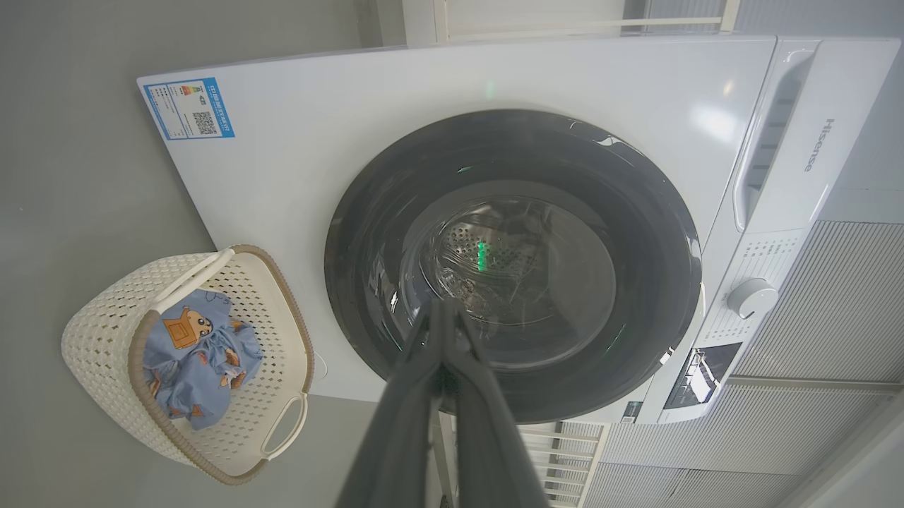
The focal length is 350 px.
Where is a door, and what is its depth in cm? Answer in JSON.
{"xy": [368, 233], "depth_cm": 41.2}
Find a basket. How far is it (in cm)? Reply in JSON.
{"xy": [98, 332], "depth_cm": 31.9}
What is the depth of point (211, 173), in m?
0.434
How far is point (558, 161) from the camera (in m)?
0.346
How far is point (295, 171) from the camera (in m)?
0.413
